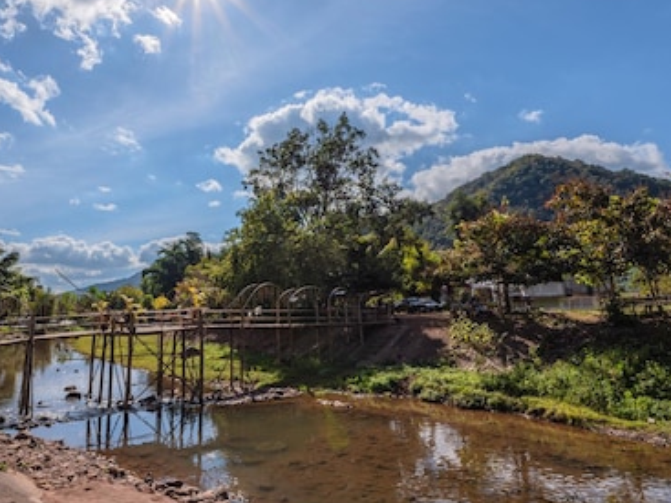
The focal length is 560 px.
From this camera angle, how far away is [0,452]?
13.2 meters

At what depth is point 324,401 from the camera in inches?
990

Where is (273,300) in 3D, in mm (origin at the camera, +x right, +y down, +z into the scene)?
(-4053, 3096, 35356)

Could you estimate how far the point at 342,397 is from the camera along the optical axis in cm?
2583

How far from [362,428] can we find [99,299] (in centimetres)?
4214

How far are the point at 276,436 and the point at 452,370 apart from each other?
10.7 meters

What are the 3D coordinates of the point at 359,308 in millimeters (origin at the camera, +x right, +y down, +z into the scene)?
(1240, 3304, 33524)

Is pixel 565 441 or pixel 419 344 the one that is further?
pixel 419 344

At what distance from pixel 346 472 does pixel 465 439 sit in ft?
17.2

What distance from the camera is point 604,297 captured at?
3296cm

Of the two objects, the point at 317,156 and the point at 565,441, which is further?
the point at 317,156

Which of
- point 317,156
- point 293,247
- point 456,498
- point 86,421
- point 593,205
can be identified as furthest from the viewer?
point 317,156

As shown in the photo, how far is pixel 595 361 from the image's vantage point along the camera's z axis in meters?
22.9

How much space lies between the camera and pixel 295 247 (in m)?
34.7

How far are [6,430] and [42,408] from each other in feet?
19.1

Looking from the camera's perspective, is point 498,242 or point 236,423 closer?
point 236,423

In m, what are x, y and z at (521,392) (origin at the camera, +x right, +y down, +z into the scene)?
(7.16, 5.48, 23.19)

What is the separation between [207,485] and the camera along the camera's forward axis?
1391cm

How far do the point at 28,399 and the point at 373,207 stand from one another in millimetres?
28550

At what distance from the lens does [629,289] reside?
53777 millimetres

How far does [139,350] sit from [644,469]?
3682 cm

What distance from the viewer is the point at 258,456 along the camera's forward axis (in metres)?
16.5

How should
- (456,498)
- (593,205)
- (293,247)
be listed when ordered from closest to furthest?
(456,498) → (593,205) → (293,247)
